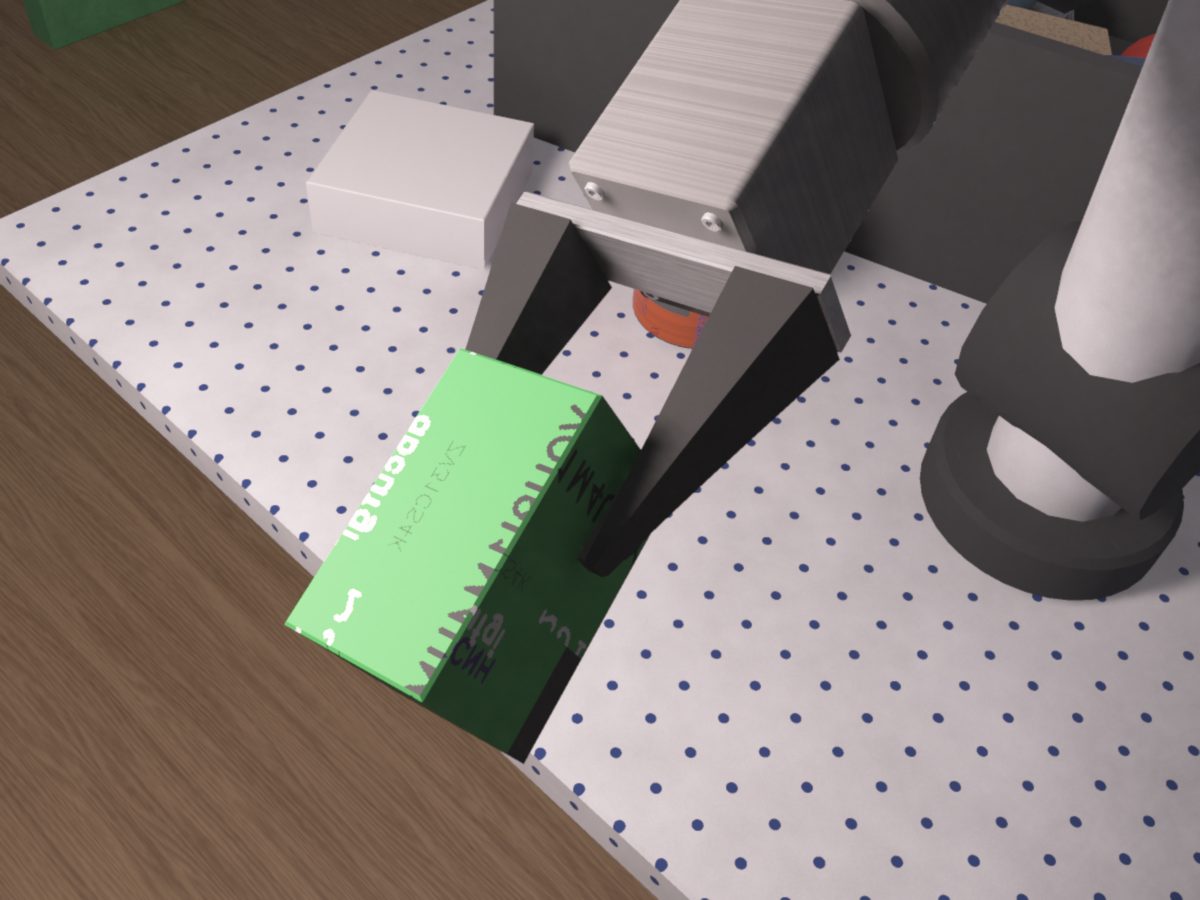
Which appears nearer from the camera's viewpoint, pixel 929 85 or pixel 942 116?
pixel 929 85

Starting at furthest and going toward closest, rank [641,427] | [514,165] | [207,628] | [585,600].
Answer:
[207,628] → [514,165] → [641,427] → [585,600]

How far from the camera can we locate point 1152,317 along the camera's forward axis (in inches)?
18.77

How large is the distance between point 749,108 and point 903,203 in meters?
0.490

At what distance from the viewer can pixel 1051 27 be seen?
2.746 feet

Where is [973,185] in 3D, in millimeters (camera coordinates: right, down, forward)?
(222, -157, 693)

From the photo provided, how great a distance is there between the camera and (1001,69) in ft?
2.097

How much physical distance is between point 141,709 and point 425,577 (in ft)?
3.763

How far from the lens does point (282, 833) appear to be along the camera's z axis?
118.2 centimetres

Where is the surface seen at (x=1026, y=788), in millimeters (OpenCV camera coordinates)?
(192, 153, 526)

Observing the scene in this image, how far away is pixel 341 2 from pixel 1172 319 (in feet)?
6.813

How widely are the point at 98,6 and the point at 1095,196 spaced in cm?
205.5

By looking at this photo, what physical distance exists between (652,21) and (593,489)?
21.32 inches

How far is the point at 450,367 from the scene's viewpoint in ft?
0.868

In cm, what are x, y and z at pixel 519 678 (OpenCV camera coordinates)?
(-1.7, 4.9, 25.2)

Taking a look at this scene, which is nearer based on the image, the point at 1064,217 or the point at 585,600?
the point at 585,600

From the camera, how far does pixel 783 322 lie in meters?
0.251

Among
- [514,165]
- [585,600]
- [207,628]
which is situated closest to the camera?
[585,600]

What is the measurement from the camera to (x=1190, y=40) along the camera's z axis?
395mm

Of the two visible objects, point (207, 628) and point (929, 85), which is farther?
point (207, 628)

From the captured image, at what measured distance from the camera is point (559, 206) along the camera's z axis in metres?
0.295

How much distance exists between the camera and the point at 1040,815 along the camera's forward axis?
0.518 metres

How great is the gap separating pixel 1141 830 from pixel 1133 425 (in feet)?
0.590
